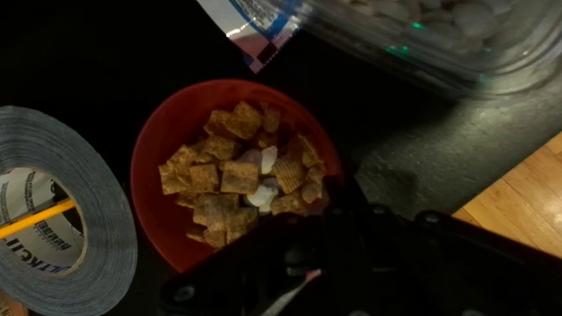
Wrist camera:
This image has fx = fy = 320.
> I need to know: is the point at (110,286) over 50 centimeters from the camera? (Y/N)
N.
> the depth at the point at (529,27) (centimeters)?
Approximately 14.2 centimeters.
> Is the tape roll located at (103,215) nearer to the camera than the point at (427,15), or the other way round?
The point at (427,15).
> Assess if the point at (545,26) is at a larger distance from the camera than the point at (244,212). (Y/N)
N.
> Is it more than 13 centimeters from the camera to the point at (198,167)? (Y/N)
Y.
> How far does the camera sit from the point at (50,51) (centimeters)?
Approximately 24.4 centimeters.
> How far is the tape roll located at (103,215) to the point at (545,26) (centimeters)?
Approximately 26.1 centimeters.
